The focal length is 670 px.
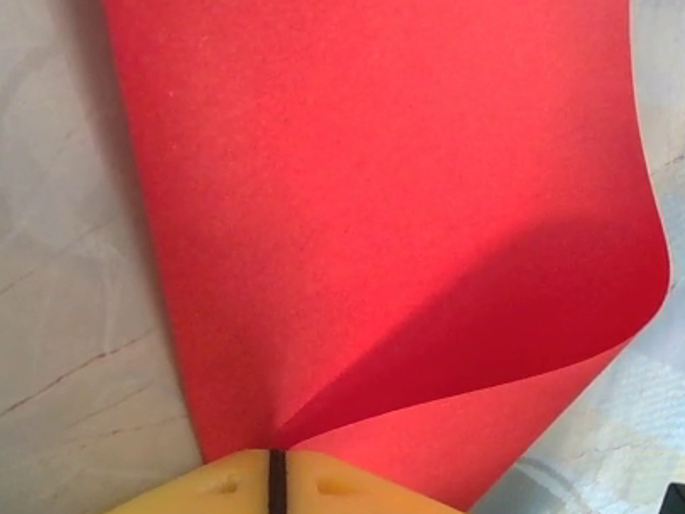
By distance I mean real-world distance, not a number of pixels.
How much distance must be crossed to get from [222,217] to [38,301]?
2.2cm

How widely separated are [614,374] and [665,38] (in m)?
0.102

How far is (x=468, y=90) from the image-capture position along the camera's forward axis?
0.099m

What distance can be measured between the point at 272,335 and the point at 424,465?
5.7cm

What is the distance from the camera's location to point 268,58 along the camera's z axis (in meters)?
0.070

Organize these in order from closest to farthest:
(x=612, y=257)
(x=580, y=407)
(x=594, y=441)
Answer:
(x=612, y=257) → (x=580, y=407) → (x=594, y=441)

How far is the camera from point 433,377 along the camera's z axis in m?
0.117

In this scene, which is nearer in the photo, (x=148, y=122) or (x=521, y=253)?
(x=148, y=122)

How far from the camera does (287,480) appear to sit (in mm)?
80

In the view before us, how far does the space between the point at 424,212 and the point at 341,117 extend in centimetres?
2.5

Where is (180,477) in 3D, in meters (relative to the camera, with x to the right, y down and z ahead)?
(-0.019, 0.026, 0.079)

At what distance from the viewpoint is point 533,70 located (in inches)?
4.36

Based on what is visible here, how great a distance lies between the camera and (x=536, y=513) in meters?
0.198

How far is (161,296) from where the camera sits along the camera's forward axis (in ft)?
0.232

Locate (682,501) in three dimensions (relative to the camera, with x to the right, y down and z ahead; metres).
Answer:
(0.078, 0.056, 0.163)

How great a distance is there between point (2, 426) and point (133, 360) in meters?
0.015

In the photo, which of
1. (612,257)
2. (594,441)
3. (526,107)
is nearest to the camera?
(526,107)

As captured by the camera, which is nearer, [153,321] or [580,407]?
[153,321]

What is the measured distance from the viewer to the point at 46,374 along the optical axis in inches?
2.49

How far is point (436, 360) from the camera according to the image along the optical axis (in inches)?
4.56

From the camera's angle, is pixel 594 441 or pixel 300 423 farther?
pixel 594 441

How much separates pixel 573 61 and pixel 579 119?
13 millimetres

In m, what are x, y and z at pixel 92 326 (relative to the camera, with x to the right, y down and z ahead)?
(-0.025, 0.007, 0.065)
